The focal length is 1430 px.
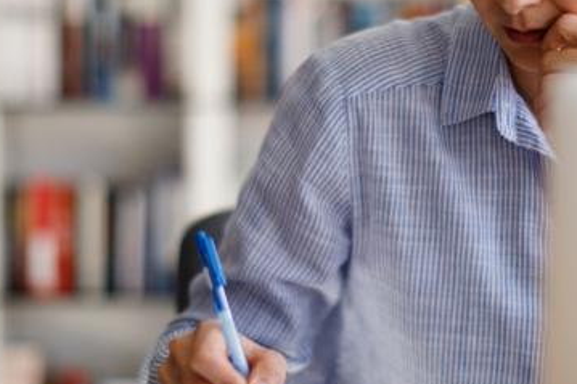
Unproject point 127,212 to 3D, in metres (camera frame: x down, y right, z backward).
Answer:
(0.06, -0.46, -4.09)

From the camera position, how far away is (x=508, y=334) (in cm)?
150

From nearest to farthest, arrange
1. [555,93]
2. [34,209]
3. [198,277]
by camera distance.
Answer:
[555,93]
[198,277]
[34,209]

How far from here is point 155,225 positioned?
4.10 meters

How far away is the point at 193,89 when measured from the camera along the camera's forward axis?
406cm

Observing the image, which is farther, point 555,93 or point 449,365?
point 449,365

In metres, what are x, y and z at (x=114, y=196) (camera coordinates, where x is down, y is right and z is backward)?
(0.01, -0.49, -4.10)

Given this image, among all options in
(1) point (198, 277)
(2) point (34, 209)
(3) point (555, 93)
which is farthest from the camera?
(2) point (34, 209)

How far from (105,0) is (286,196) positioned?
2712mm

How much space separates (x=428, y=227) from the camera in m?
1.55

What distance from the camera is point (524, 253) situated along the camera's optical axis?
153 cm

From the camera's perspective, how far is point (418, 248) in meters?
1.54

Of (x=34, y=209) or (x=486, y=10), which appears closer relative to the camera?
(x=486, y=10)

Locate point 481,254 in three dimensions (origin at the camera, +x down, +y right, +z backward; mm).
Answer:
(67, 206, -1523)

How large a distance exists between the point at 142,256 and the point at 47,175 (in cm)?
46

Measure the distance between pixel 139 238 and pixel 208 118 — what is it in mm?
396

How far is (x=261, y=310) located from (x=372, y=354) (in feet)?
0.50

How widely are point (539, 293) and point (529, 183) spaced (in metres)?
0.12

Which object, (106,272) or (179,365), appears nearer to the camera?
(179,365)

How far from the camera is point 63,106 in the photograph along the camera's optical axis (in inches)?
164

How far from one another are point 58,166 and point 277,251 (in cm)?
297

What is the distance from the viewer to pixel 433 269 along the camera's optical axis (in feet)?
5.03

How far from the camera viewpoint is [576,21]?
143 cm
